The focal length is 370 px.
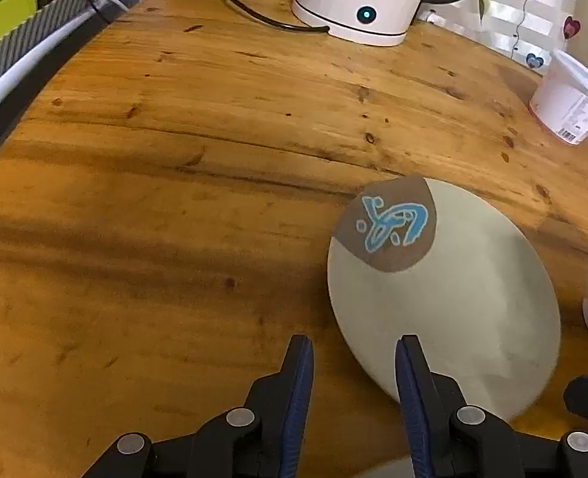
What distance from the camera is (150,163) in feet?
0.69

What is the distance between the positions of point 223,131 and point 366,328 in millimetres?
158

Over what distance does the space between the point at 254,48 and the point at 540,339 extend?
12.83 inches

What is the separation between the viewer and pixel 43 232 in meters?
0.17

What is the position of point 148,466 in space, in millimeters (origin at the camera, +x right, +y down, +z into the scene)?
(-34, 49, 65)

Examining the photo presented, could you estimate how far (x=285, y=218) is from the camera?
0.21 metres

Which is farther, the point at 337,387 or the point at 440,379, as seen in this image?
the point at 337,387

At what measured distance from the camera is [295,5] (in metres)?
0.37

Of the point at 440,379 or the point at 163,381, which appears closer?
the point at 440,379

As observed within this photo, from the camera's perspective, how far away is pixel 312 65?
1.010 ft

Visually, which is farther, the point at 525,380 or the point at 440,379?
the point at 525,380

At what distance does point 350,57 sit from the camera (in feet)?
1.10

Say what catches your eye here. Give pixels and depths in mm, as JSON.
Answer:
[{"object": "table", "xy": [144, 186], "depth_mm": 201}]

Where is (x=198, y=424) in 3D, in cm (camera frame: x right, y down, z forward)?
(-4.3, 7.7, 13.9)

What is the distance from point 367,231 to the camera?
190 millimetres

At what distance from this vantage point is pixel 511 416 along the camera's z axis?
0.14 metres

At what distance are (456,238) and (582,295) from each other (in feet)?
0.44

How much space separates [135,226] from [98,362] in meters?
0.07
